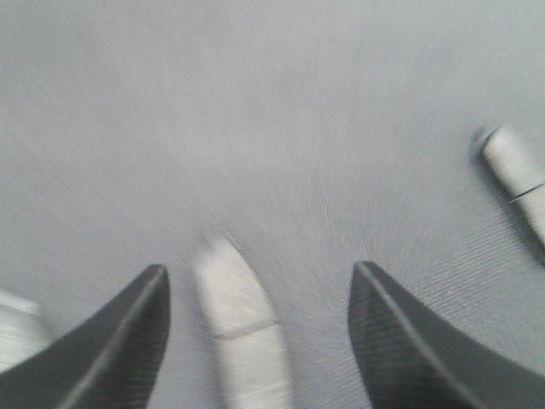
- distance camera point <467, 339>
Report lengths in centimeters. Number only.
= 7.8
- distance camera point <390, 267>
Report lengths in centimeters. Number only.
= 28.3
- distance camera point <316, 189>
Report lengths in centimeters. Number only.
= 29.9
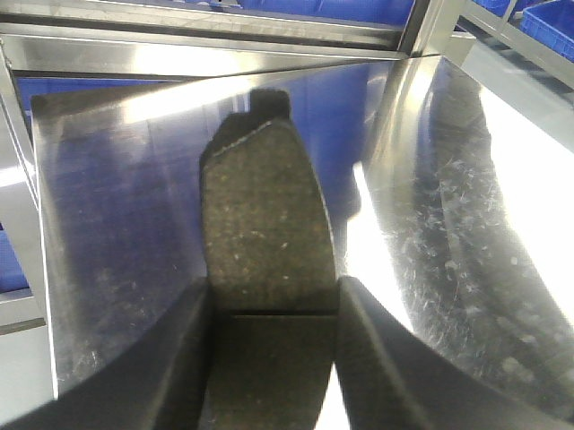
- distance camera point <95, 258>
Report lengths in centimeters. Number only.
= 35.6
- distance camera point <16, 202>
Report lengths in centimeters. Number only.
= 56.6
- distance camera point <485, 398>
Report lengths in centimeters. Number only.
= 6.6
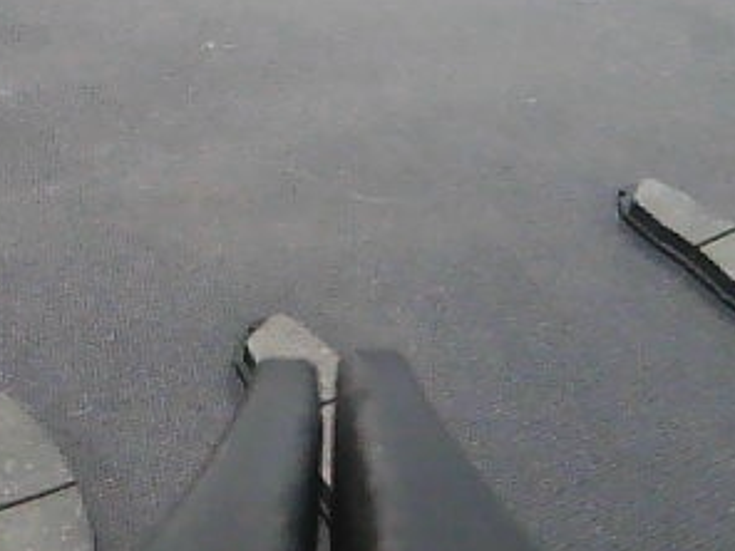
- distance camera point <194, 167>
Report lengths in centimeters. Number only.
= 57.1
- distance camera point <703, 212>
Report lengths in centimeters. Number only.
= 58.4
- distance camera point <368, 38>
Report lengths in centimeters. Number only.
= 69.4
